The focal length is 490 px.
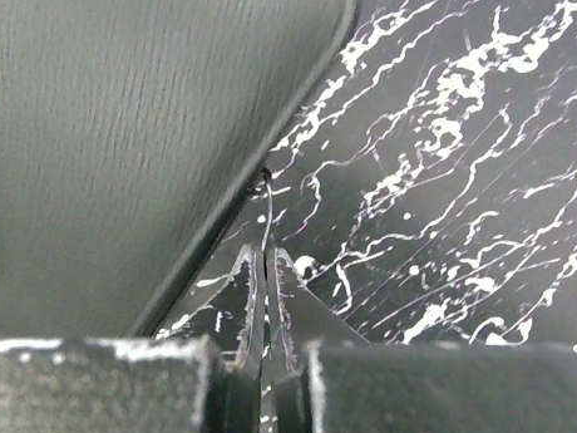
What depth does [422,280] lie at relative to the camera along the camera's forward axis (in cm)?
40.2

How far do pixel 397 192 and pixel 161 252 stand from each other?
0.325 metres

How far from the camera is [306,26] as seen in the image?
12.0cm

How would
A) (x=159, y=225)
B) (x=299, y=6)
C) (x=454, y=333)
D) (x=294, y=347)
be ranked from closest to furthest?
(x=294, y=347) → (x=299, y=6) → (x=159, y=225) → (x=454, y=333)

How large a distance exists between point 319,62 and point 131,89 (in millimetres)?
52

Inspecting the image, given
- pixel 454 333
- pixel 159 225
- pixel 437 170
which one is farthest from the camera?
pixel 437 170

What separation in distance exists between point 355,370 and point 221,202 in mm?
108

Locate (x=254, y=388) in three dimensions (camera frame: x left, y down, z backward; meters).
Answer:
(0.004, 0.022, -0.064)

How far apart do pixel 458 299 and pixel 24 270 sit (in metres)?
0.328

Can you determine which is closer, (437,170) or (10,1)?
(10,1)

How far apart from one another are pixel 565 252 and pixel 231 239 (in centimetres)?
27.5

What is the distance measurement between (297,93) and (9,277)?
0.351 ft

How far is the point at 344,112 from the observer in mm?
480

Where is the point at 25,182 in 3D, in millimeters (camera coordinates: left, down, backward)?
(78, -10, -142)

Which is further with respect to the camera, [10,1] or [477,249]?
[477,249]

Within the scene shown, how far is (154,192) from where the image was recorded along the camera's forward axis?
0.138 m

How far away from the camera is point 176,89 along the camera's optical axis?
5.09 inches

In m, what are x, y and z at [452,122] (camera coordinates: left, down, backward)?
(-0.154, -0.089, -0.464)

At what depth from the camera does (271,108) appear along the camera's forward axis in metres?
0.127

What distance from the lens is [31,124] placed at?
13.8cm

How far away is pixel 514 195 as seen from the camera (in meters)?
0.427

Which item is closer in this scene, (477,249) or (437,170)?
(477,249)

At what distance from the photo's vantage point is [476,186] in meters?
0.434
